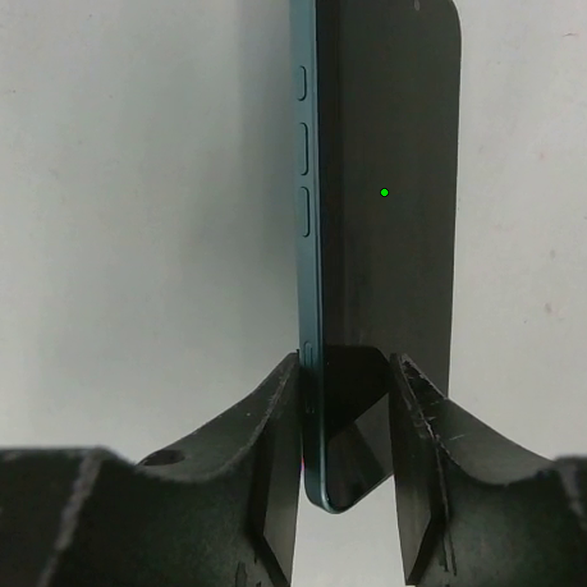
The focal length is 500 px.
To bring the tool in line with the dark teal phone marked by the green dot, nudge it right.
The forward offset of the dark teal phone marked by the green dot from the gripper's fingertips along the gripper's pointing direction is 1.5 inches.
